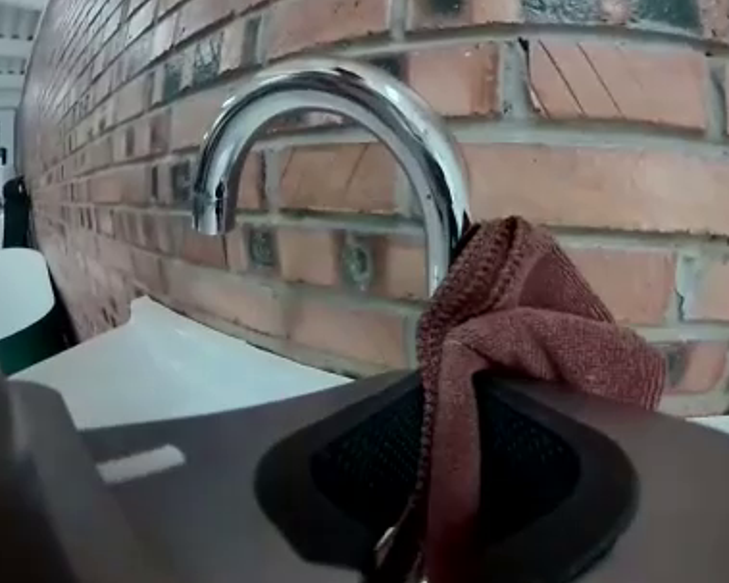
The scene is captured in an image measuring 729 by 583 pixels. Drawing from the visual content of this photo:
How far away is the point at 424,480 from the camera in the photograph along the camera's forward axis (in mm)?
103

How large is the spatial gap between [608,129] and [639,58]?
49 mm

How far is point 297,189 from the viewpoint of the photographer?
0.226 metres

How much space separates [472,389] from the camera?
97mm

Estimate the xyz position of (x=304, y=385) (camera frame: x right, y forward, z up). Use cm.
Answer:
(-5.7, 28.3, -8.7)

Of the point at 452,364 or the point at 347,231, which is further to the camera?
the point at 347,231

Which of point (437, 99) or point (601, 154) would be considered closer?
point (601, 154)

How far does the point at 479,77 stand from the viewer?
0.130m

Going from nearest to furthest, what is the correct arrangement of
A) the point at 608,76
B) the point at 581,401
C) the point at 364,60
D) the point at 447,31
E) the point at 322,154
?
1. the point at 581,401
2. the point at 608,76
3. the point at 447,31
4. the point at 364,60
5. the point at 322,154

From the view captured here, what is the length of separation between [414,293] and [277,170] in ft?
0.482

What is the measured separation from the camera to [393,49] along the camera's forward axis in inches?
5.82

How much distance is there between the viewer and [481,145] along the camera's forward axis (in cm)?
14.5

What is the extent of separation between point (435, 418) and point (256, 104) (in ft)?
0.458

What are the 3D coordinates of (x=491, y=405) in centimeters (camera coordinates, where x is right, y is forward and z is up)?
(4.1, 9.2, -4.0)

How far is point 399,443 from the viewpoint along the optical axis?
0.095 meters

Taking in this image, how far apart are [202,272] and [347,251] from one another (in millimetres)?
209

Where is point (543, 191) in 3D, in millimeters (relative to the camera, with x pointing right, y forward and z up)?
(100, 137, 55)

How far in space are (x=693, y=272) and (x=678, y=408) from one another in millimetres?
117

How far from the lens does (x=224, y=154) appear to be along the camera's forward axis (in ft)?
0.417

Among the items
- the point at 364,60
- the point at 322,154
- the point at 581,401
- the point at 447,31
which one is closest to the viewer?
the point at 581,401

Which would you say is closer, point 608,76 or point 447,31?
point 608,76

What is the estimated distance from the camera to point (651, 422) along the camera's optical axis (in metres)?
0.051

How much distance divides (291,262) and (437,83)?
0.596 ft
